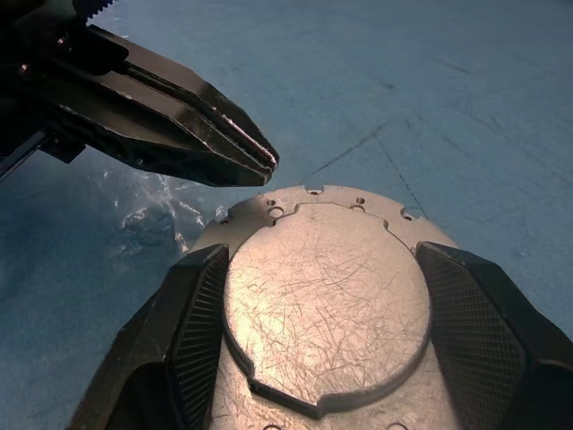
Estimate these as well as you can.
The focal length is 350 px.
<question>The surface at x=298, y=363 or the surface at x=317, y=240, farther from camera? Answer in a sentence.</question>
<answer>The surface at x=317, y=240 is further away.</answer>
<question>Hey, which is nearer the camera, the lid at x=327, y=296 or the surface at x=117, y=308? Tell me briefly.</question>
<answer>Looks like the lid at x=327, y=296.</answer>
<question>I want to know how far the lid at x=327, y=296 is from the surface at x=361, y=147. (in centimetres) Tell me briefly.</question>
<answer>Best guess: 13.5 cm.</answer>
<question>Find the depth of the surface at x=361, y=147. (in centimetres) Answer in a sentence.</question>
<answer>The depth is 20.7 cm.</answer>
<question>Does the surface at x=115, y=245 lie farther from the camera than the surface at x=29, y=391?</question>
<answer>Yep</answer>
<question>Give me the range from the camera to the surface at x=56, y=117. (in centimetres) Tell me briefly.</question>
<answer>Looks like 9.9 cm.</answer>
